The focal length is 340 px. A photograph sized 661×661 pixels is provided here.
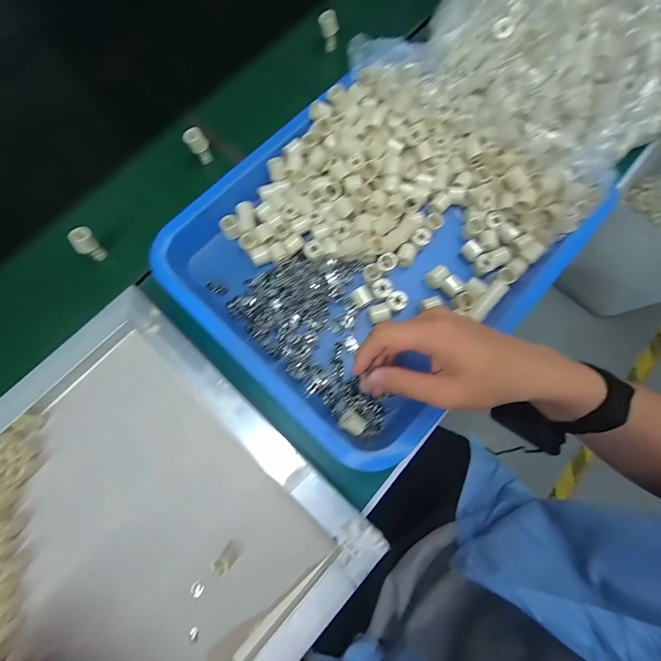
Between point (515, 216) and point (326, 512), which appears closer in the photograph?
point (326, 512)

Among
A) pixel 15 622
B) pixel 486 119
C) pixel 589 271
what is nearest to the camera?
pixel 15 622

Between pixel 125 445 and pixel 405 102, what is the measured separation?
50.0cm

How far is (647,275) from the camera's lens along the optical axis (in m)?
0.948

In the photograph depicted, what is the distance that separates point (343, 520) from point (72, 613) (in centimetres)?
27.0

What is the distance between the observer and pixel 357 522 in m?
0.307

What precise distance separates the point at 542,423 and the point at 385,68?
40.9 centimetres

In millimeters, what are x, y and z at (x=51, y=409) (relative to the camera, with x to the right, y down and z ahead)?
(-283, 80, 340)

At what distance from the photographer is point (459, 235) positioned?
39.5 centimetres

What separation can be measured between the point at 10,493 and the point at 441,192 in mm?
534

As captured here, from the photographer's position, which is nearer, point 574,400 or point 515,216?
point 574,400

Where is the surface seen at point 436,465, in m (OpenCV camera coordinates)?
(0.173, 0.221, 0.550)

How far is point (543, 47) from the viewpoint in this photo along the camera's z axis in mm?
383

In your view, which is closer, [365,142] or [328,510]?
[328,510]

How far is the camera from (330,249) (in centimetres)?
37.2

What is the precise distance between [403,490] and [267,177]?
0.491 m

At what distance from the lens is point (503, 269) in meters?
0.366

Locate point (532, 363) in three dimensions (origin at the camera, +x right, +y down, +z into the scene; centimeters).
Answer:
(15.9, 2.6, 26.4)

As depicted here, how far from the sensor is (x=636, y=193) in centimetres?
106.4

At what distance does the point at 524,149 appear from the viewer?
370 millimetres

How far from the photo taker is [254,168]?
0.393 metres

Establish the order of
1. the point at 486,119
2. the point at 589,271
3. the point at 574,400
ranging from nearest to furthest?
the point at 574,400, the point at 486,119, the point at 589,271

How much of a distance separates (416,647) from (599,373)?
12.19 inches
